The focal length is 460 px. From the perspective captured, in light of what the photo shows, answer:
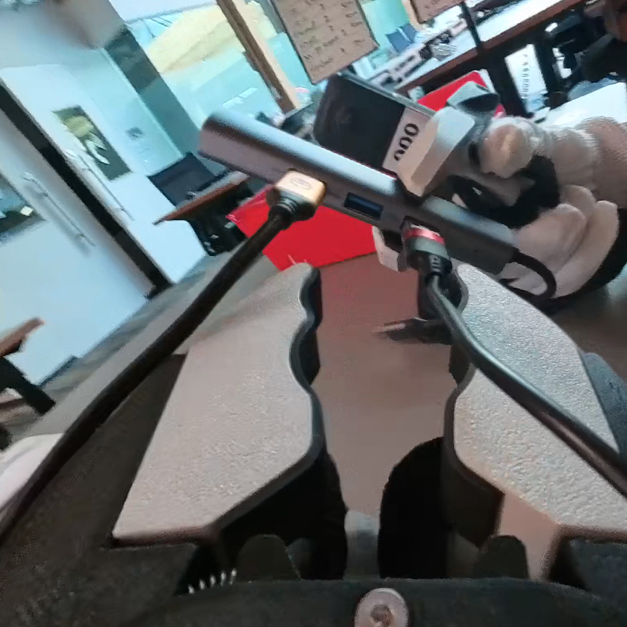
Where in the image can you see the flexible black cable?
(606, 466)

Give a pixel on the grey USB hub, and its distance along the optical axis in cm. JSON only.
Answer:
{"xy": [355, 189], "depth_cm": 15.0}

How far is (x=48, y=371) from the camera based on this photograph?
15.149 feet

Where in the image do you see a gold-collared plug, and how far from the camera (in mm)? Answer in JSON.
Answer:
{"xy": [297, 190], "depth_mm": 135}

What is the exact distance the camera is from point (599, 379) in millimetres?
79

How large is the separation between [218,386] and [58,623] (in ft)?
0.13

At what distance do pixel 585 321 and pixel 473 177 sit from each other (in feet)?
0.38

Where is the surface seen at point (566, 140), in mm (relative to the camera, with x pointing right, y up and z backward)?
(126, 86, -207)

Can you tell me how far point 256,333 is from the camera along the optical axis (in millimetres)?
101

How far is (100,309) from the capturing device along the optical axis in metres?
5.02

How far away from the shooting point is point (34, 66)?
491.4 cm

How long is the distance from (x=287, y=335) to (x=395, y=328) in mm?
238

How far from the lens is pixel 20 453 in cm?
61.3

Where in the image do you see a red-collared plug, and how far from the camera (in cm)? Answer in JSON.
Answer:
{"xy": [423, 242], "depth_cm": 13.5}

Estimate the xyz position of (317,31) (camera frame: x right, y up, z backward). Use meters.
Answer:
(0.026, 0.896, -1.446)

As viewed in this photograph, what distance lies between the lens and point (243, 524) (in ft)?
0.22

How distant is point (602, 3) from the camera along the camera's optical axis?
1555 millimetres
